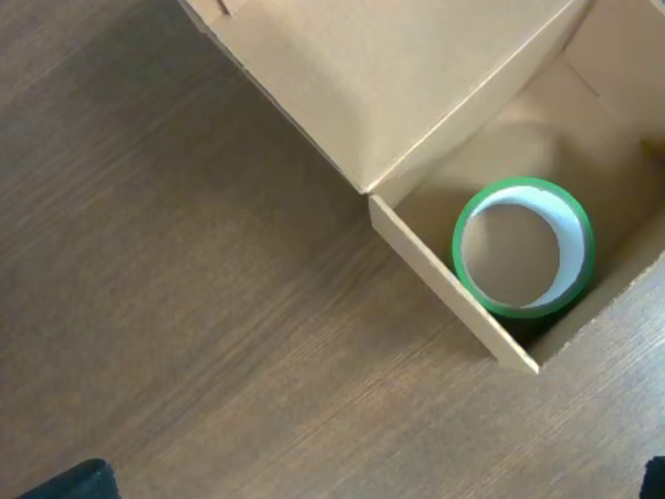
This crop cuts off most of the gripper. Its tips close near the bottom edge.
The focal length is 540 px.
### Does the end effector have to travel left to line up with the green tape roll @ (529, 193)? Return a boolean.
false

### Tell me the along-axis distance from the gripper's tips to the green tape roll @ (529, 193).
Looks like 27.9cm.

